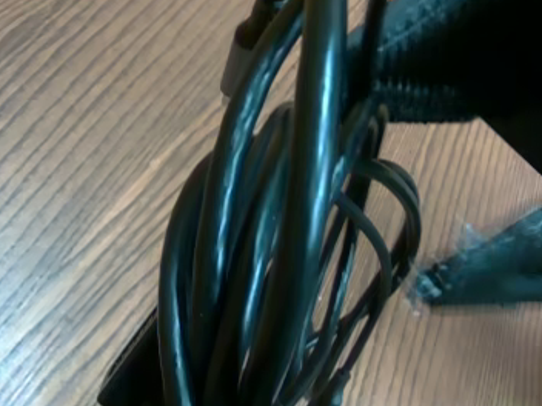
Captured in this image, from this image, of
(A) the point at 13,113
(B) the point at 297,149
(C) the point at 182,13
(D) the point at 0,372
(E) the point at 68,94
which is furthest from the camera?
(C) the point at 182,13

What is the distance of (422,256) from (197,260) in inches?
13.33

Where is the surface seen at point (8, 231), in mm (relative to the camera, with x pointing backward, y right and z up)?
(-252, -139, -15)

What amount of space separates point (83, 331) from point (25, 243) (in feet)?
0.185

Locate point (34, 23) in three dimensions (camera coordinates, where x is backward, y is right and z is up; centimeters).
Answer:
(-31.1, -15.1, 11.5)

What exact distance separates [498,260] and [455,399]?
0.972 ft

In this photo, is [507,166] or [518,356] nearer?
[518,356]

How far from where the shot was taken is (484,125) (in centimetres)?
52.3

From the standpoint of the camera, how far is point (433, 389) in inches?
13.86

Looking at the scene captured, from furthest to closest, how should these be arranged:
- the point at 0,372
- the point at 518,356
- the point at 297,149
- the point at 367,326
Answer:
1. the point at 518,356
2. the point at 367,326
3. the point at 0,372
4. the point at 297,149

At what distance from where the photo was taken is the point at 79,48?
0.321m

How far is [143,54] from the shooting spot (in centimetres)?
34.6

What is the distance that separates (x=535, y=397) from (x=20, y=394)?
0.372m

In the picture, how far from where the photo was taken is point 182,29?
37.3cm

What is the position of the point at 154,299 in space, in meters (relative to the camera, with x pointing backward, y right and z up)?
(-0.277, -0.066, -0.055)

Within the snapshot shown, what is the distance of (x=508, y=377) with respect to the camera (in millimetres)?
393

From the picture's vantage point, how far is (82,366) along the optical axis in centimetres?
24.3

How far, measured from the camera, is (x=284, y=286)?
8.1 centimetres

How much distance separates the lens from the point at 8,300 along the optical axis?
23.8 cm

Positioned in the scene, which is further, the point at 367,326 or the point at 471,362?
the point at 471,362

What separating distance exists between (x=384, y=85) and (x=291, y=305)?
0.079 m

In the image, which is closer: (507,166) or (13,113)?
(13,113)
